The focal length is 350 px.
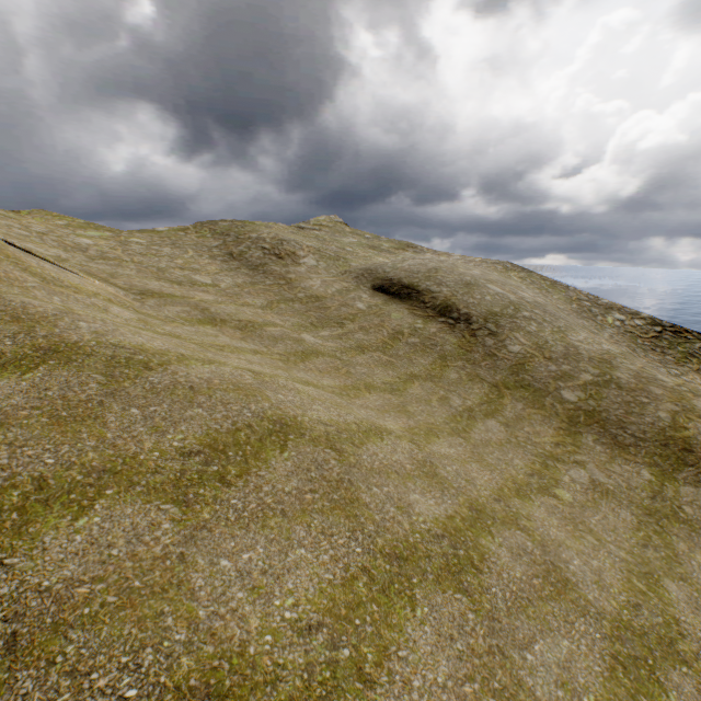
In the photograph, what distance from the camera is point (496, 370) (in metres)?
17.2

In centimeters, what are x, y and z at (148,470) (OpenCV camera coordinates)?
(-301, 178, 521)

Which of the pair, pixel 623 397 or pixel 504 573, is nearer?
pixel 504 573

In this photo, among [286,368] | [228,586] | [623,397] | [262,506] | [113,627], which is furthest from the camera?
[623,397]

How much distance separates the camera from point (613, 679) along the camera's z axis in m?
5.53

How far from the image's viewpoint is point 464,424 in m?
13.3

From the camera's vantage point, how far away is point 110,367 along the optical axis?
6.78 m

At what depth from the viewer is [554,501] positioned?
33.3 ft

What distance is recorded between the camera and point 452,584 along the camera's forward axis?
18.6 ft

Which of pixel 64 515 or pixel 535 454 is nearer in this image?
pixel 64 515

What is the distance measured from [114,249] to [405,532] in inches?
936

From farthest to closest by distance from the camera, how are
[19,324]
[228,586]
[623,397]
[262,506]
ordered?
[623,397] > [19,324] > [262,506] > [228,586]

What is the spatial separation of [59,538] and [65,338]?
4398mm

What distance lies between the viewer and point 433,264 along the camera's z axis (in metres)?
27.7

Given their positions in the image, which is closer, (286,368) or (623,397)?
(286,368)

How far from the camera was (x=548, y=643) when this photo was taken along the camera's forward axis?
554cm

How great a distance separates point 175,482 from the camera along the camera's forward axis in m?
5.21

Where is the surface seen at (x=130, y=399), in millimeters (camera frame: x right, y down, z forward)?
(-3936, 873, 6281)

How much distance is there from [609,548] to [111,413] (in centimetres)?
1160

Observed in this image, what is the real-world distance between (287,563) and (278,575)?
209 mm

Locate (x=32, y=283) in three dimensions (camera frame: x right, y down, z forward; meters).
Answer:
(-8.68, -1.84, 9.56)

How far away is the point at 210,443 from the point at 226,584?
2.41 meters

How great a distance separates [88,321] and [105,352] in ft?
4.85
